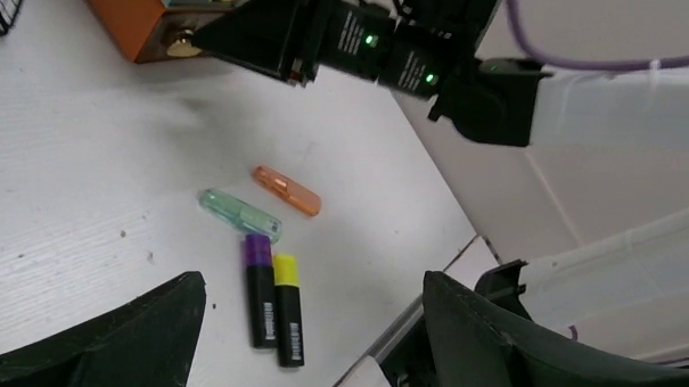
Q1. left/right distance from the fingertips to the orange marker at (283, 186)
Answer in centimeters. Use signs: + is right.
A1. -4.1

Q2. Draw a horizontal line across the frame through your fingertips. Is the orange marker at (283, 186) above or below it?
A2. above

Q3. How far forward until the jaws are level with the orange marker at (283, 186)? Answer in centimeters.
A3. 25.7

